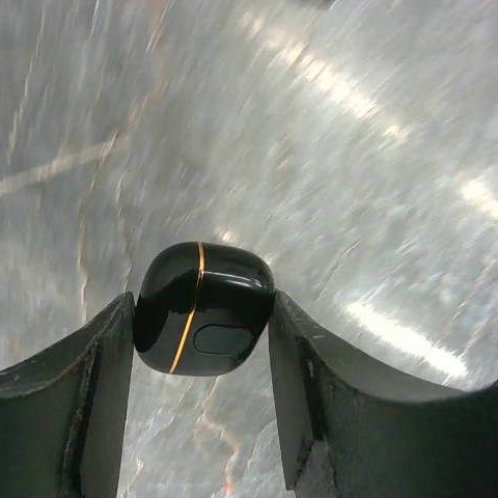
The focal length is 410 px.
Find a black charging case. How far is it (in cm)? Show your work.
Location: (204, 285)
Endpoints: (137, 301), (268, 319)
Apparent size = sqrt((268 - 137)**2 + (319 - 301)**2) = 132 px
Actual size ~ 4.3 cm
Depth = focal length * actual size / apparent size = 410 * 4.3 / 132 = 13.4 cm
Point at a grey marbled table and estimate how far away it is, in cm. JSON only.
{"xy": [337, 156], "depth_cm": 20.3}
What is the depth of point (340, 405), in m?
0.07
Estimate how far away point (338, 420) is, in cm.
7.3
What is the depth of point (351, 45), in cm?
18.4
